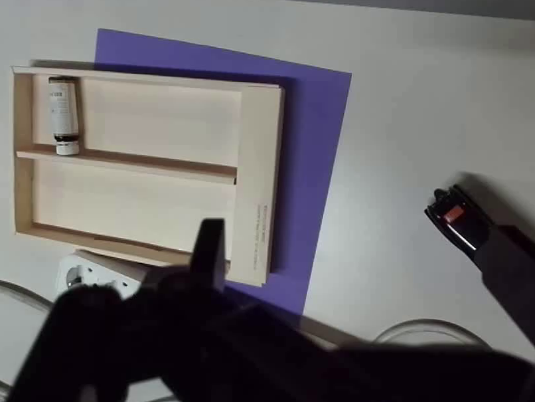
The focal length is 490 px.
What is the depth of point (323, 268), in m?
0.466
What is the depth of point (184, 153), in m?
0.480
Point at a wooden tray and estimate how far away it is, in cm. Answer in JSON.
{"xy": [174, 166], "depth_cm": 48.3}
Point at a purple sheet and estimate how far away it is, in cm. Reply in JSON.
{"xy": [133, 53], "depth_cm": 47.7}
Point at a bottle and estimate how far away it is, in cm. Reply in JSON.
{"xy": [62, 84], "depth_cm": 48.2}
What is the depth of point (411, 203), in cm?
43.5
